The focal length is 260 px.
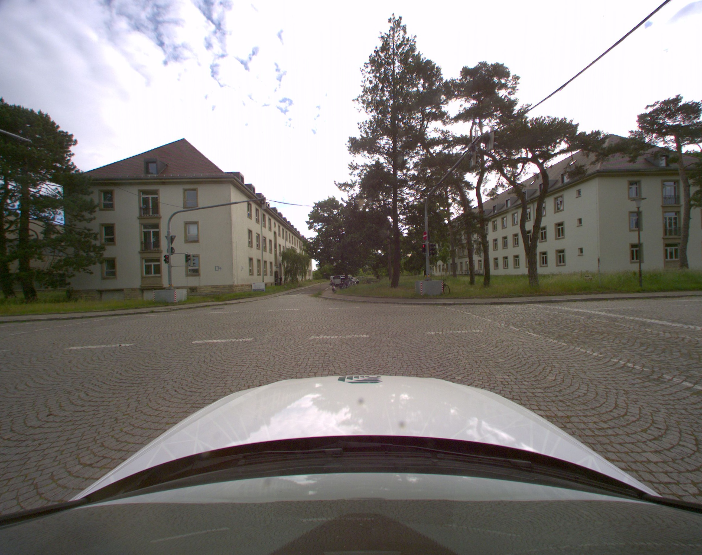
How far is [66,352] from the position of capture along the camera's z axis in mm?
6059

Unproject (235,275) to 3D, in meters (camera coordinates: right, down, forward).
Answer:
(-12.83, -0.04, 27.95)

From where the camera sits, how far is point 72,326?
32.7ft

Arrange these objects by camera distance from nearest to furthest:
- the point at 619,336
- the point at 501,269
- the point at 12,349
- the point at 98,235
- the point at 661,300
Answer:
the point at 619,336 → the point at 12,349 → the point at 661,300 → the point at 98,235 → the point at 501,269

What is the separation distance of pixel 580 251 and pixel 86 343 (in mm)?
42444

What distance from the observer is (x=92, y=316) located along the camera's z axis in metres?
13.9

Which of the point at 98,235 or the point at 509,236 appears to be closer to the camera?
the point at 98,235

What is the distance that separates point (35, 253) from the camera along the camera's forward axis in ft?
65.1

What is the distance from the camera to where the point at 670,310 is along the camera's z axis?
9185 mm

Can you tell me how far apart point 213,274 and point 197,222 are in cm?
554

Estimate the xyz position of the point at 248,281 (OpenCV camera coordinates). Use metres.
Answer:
(-12.95, 0.73, 31.74)

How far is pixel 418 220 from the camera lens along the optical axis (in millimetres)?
19835

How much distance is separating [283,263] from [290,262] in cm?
134

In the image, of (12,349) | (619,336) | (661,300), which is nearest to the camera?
(619,336)

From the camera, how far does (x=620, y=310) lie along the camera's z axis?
9618mm

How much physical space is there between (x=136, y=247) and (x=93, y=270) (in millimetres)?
4897

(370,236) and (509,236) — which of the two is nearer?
(370,236)

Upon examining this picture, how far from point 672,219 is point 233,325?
149 feet

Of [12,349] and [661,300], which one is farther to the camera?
[661,300]

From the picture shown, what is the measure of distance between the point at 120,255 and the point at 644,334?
123ft

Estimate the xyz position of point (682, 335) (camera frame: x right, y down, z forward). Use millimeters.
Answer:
(7340, 1317, 5913)

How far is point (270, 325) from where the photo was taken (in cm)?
866

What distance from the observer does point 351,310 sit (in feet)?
37.8
